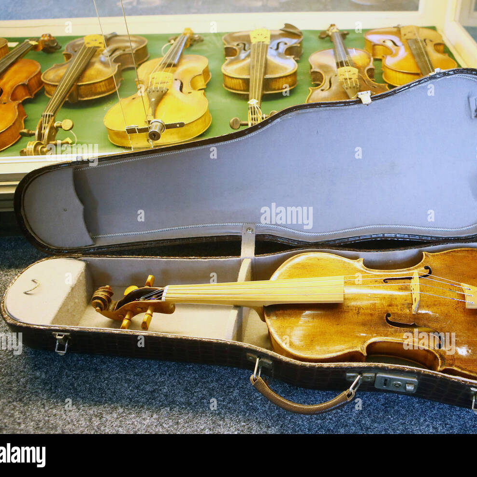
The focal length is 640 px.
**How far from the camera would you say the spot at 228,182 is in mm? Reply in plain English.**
It's roughly 1008 mm from the lens.

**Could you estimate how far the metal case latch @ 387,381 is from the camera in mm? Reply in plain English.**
The camera is 852 mm from the metal case latch @ 387,381.

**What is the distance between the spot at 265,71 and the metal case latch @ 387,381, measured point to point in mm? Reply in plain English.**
My estimate is 686 mm.

